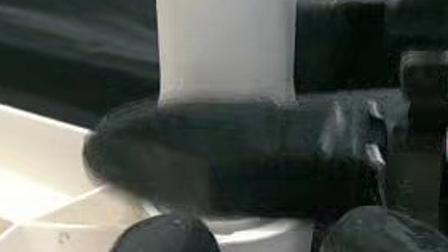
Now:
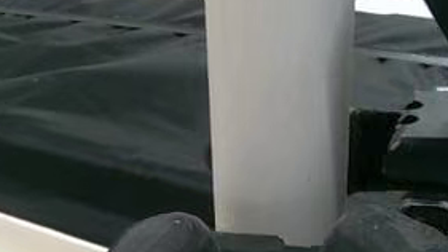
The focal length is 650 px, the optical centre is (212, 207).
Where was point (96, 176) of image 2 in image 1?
[58, 66]
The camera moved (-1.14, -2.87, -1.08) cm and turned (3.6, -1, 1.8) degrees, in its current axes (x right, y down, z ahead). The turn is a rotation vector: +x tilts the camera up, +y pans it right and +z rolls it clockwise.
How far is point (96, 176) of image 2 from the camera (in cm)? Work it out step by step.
Same point in image 1: (58, 66)
Lens distortion: small
Corrected for the turn = (58, 66) rotated by (-3.6, 1, -1.8) degrees = (68, 113)
Disparity in y = 113 - 176 = -63 px
Pixels from centre = 113 - 207 = -94 px
Depth = (focal length · move down - pixels from centre · move ahead) / disparity = (650 · (-2.87) - (-94) · (-1.08)) / (-63) = (-1865.5 - 101.52) / (-63) = -1967.02 / (-63) = 31.2 cm
